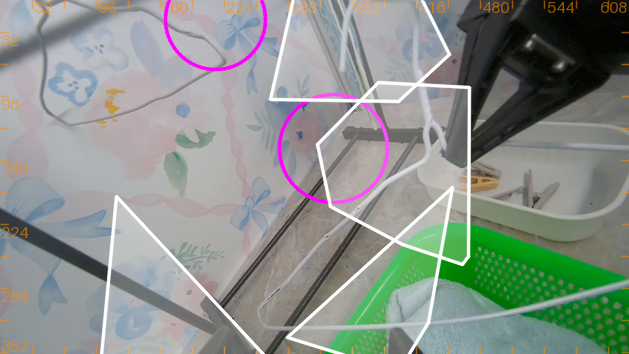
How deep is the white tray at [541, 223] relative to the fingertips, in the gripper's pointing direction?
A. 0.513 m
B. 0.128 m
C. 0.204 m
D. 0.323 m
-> C.
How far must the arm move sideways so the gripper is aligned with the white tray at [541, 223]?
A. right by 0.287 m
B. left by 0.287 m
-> A.
